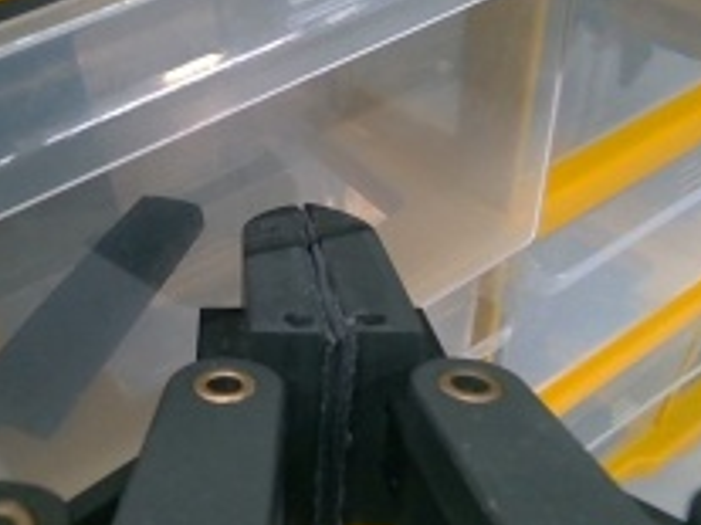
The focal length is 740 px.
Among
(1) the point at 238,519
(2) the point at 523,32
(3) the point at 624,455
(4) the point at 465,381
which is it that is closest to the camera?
(1) the point at 238,519

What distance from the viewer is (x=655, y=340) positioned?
0.893 feet

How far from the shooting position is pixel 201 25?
78 mm

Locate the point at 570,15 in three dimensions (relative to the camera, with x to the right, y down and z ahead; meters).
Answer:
(0.041, -0.047, 0.146)

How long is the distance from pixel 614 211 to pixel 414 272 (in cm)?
6.9

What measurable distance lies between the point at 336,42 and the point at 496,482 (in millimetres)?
54

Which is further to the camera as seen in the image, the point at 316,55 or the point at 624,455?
the point at 624,455

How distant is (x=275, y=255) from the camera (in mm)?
101

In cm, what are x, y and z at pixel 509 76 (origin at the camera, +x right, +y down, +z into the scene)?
(2.9, -3.5, 14.5)

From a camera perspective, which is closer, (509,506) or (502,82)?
(509,506)

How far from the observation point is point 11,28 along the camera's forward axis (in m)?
0.068

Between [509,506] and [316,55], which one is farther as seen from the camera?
[316,55]

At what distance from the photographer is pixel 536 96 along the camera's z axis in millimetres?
150

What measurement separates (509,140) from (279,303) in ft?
0.268

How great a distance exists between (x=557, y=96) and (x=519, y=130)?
0.011m

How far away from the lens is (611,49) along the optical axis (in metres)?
0.167

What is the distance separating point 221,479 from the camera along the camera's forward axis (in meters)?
0.061

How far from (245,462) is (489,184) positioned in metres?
0.102

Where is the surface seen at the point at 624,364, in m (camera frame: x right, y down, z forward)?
(0.090, 0.034, 0.267)

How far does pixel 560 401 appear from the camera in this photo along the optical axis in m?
0.251

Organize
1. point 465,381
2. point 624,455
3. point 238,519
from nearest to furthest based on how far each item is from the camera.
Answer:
point 238,519
point 465,381
point 624,455

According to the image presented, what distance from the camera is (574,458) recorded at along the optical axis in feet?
0.224

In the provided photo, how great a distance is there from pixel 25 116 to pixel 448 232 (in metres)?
0.105
